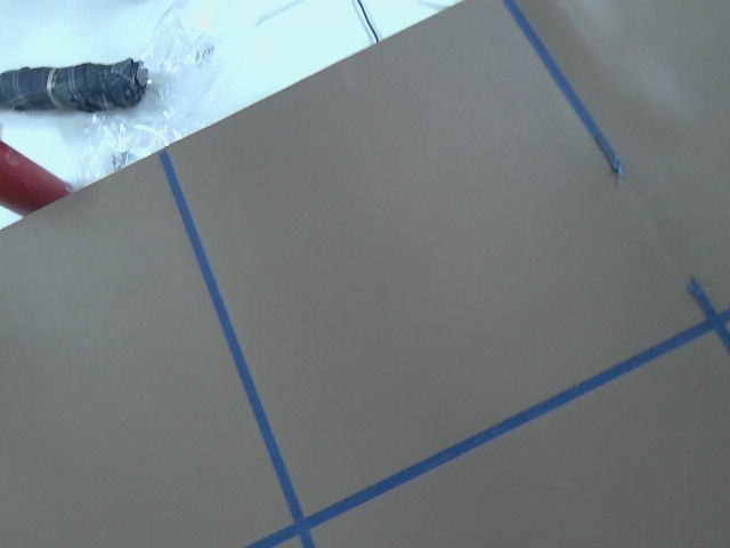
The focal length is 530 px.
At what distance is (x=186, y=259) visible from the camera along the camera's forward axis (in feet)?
1.711

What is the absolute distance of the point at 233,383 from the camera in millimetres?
487

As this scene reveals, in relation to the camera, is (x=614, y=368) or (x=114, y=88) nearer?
(x=614, y=368)

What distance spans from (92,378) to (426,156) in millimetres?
383

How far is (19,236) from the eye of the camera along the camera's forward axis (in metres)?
0.546

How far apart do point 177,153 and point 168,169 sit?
20 mm

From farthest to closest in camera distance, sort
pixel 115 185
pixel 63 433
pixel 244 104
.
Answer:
pixel 244 104 > pixel 115 185 > pixel 63 433

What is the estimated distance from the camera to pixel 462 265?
491 mm

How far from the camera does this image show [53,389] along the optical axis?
503 millimetres

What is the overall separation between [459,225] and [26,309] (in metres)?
0.433

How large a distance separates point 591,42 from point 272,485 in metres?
0.523

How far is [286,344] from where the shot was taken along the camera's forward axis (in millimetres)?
491

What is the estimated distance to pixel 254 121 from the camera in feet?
1.808

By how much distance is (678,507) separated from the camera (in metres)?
0.425

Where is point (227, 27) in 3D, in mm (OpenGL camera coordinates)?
(-171, 309, -658)

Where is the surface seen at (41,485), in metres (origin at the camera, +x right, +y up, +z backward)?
(-0.295, -0.190, -0.481)

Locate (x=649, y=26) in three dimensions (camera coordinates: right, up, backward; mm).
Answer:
(285, 251, -529)

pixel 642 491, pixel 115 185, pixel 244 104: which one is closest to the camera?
pixel 642 491

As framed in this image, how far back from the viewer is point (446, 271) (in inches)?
19.36

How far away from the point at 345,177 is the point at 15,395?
1.245ft

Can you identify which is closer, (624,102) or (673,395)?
(673,395)

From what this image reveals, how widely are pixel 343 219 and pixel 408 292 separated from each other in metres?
0.096
